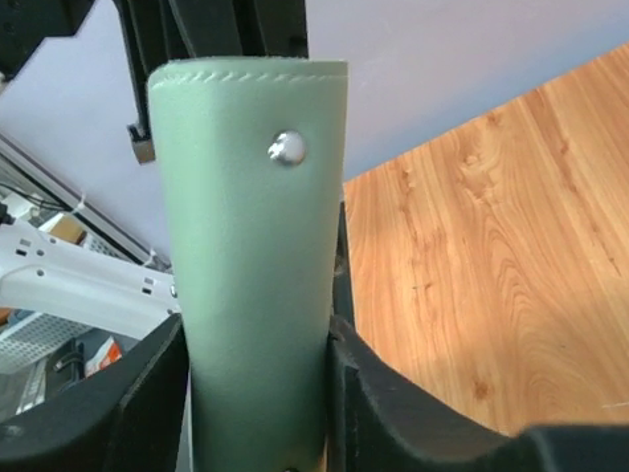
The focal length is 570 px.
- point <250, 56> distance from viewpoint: 21.0 centimeters
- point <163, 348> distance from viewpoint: 11.2 centimeters
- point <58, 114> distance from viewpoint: 70.8 centimeters
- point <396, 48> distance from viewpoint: 67.3 centimeters
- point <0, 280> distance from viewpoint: 42.7 centimeters
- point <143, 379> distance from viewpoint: 9.5 centimeters
